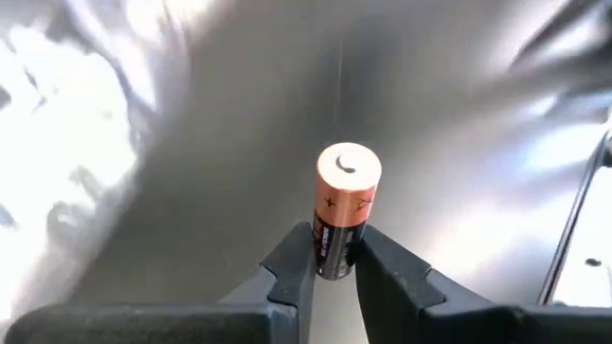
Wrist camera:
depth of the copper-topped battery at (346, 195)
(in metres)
0.073m
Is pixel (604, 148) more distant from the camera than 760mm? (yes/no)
no
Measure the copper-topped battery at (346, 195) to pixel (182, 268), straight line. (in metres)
0.141m
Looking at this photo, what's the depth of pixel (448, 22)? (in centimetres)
27.1cm
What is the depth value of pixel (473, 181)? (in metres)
0.283m
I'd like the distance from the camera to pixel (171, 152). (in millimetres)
181mm
